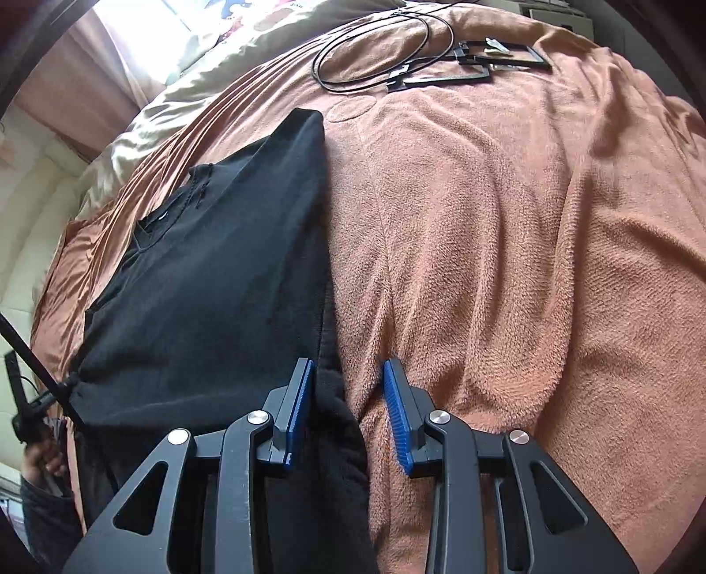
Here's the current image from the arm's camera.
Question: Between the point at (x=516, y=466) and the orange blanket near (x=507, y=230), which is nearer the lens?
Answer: the point at (x=516, y=466)

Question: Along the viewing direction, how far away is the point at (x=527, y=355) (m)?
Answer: around 0.099 metres

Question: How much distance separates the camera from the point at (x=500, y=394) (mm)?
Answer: around 96 millimetres

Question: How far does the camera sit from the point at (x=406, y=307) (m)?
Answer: around 0.139 metres

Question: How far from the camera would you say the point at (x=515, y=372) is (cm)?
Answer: around 9.8 centimetres

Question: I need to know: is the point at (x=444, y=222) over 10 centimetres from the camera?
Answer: yes

